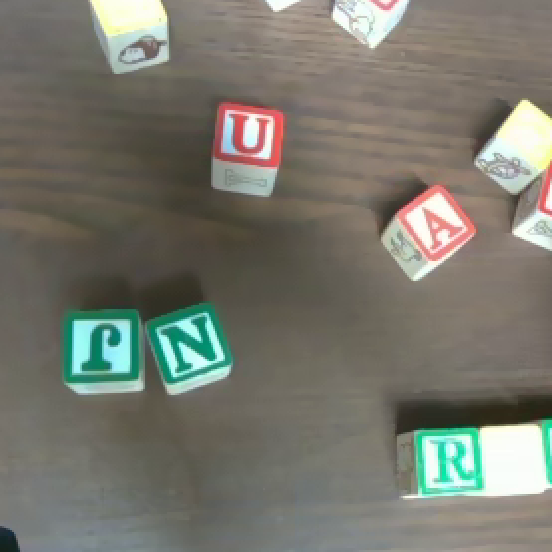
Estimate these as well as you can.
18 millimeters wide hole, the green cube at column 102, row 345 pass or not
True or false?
false
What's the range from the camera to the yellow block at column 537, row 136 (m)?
0.32 meters
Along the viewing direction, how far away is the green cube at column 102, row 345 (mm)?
261 millimeters
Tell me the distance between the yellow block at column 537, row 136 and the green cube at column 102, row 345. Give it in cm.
23 centimeters
